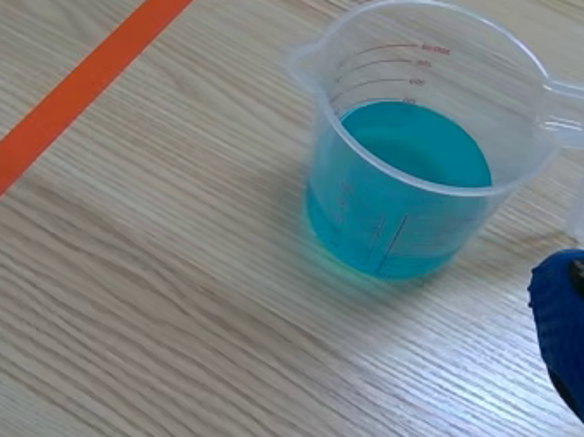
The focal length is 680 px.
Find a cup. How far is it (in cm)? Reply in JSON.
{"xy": [422, 141], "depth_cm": 29.6}
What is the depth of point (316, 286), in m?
0.30
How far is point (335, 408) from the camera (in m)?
0.28
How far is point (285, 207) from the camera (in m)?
0.32
